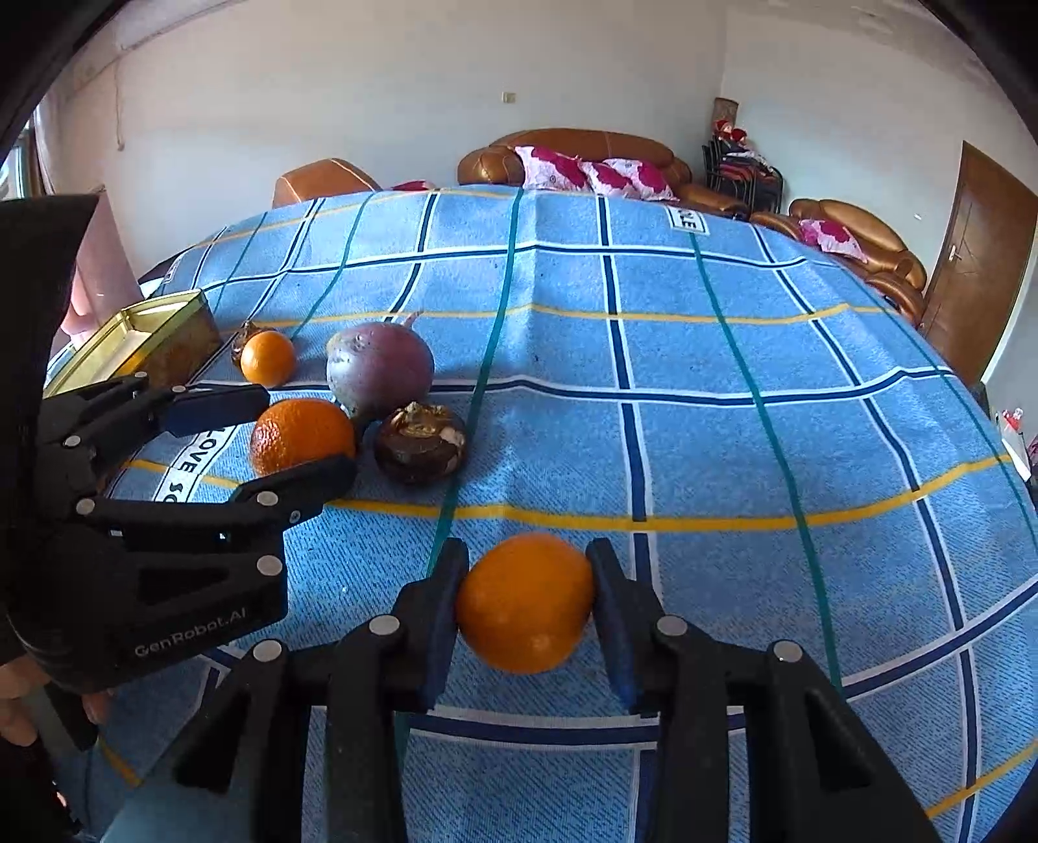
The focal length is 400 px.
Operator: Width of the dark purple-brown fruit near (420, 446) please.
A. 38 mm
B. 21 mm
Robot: A. 38 mm
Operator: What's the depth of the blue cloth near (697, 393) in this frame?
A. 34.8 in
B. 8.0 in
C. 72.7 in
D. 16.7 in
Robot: B. 8.0 in
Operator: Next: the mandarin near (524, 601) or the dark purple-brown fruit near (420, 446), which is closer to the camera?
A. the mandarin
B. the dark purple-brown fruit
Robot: A. the mandarin
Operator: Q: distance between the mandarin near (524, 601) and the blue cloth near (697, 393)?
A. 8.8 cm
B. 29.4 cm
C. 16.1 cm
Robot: C. 16.1 cm
